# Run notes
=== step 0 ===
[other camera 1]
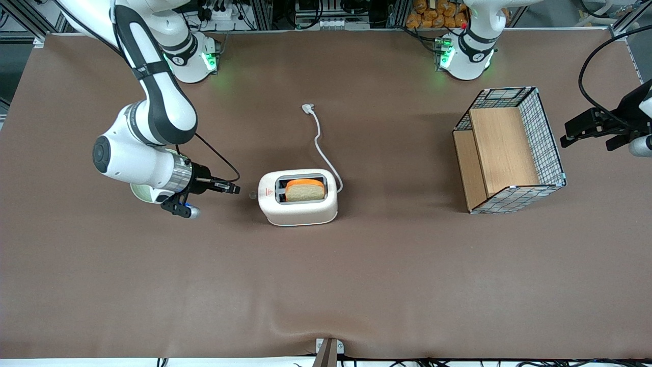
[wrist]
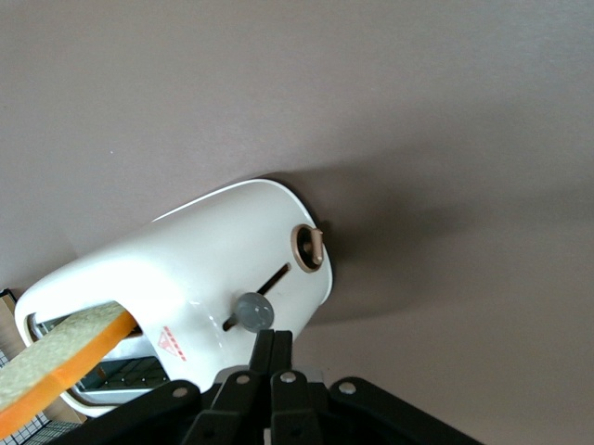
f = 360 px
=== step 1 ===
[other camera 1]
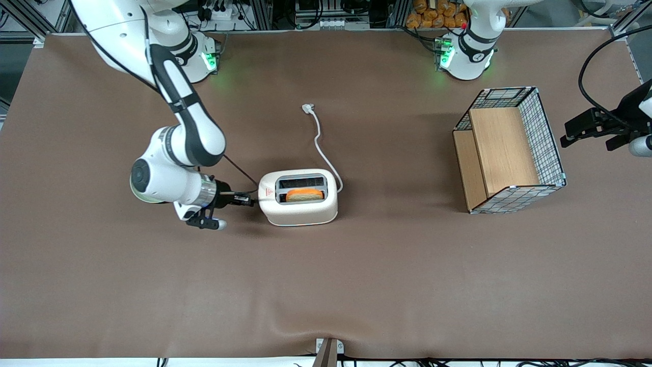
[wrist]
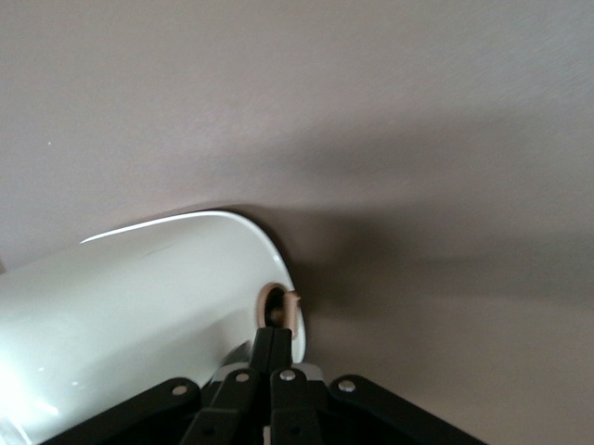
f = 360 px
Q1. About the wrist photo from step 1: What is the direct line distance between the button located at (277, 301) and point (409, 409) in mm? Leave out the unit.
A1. 128

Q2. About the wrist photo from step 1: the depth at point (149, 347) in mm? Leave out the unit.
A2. 141

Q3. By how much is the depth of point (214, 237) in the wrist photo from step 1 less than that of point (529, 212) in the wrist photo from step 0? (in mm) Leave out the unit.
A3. 35

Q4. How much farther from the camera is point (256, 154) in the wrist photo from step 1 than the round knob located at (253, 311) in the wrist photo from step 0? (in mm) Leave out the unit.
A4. 33

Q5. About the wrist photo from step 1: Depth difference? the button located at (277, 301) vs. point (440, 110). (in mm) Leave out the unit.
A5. 32

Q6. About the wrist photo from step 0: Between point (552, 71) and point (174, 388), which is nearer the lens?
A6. point (174, 388)

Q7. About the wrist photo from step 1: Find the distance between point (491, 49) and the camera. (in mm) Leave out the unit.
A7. 166

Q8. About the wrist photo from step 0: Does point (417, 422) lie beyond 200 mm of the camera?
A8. No.

